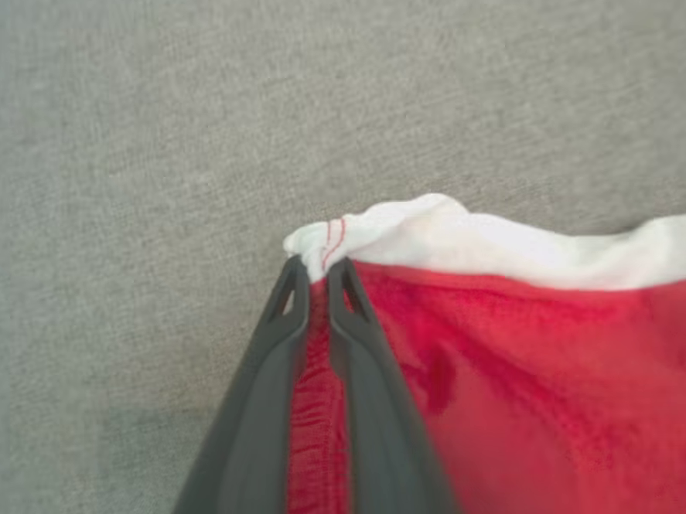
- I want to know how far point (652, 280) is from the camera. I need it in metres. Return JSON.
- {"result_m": 0.123}
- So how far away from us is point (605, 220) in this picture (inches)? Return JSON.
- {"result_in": 5.1}
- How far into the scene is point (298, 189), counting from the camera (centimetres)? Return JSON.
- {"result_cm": 13.2}
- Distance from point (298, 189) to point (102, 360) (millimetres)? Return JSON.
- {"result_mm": 95}
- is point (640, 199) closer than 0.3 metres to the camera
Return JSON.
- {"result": true}
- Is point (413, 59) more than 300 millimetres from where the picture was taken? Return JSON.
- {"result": false}
